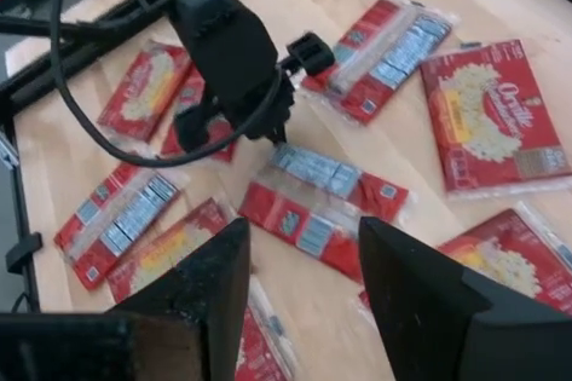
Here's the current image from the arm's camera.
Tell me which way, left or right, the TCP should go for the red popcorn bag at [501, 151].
right
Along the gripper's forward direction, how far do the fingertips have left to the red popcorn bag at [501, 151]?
approximately 258 mm
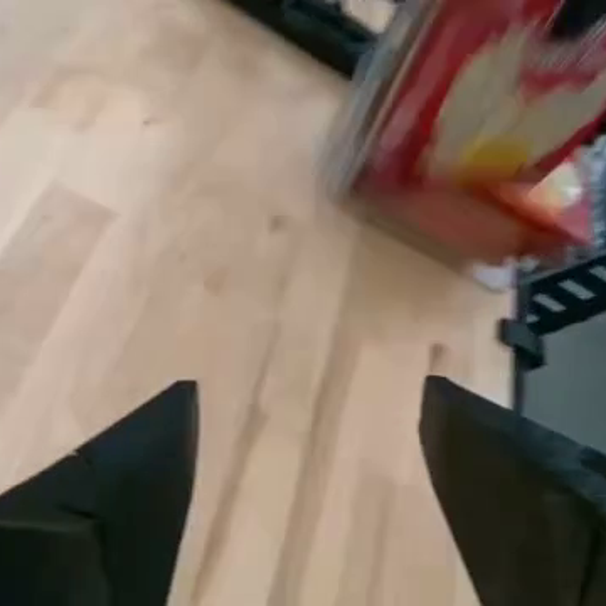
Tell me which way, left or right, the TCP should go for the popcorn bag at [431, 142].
right
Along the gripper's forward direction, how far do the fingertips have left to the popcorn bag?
approximately 311 mm
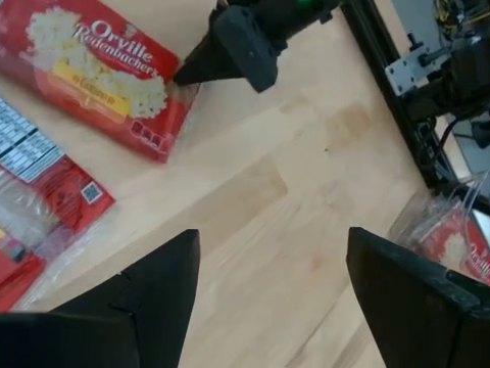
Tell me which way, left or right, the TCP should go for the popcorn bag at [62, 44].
left
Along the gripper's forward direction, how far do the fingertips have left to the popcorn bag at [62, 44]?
approximately 180 mm
